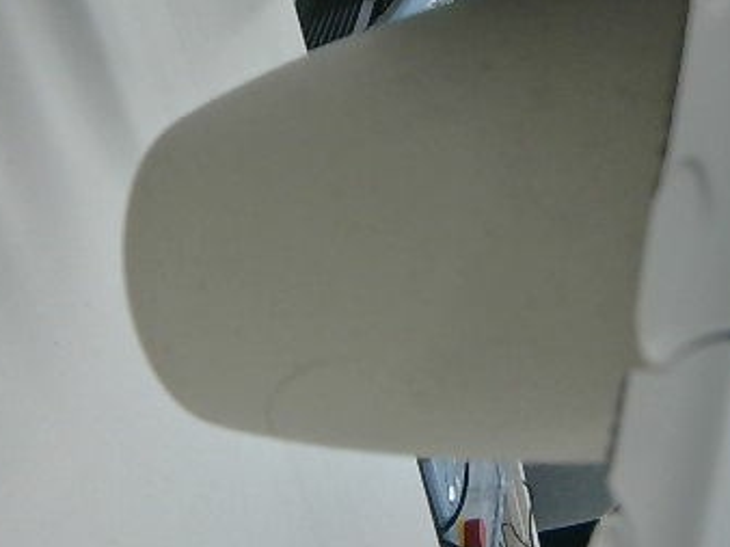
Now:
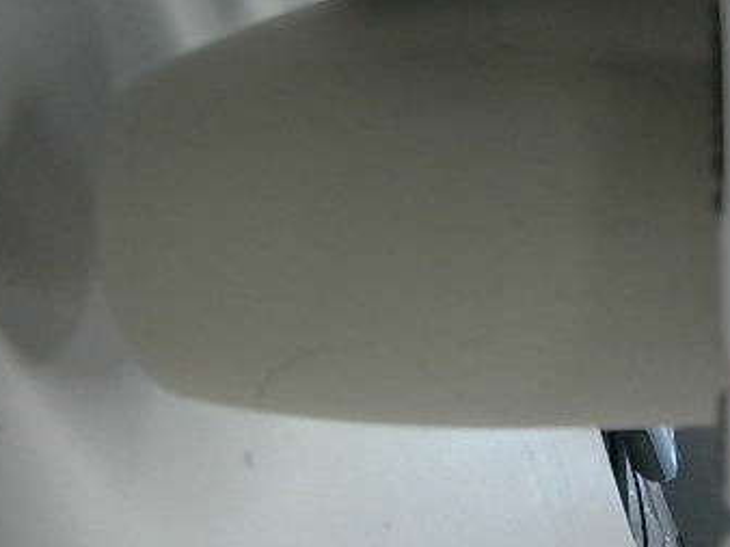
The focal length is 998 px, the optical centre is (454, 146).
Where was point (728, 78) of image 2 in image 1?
moved
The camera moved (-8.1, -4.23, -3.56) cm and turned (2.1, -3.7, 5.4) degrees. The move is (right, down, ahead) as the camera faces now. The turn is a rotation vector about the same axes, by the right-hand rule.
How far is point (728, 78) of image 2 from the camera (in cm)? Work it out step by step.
Same point in image 1: it moved, so can't triangulate
Depth ≈ 8.0 cm
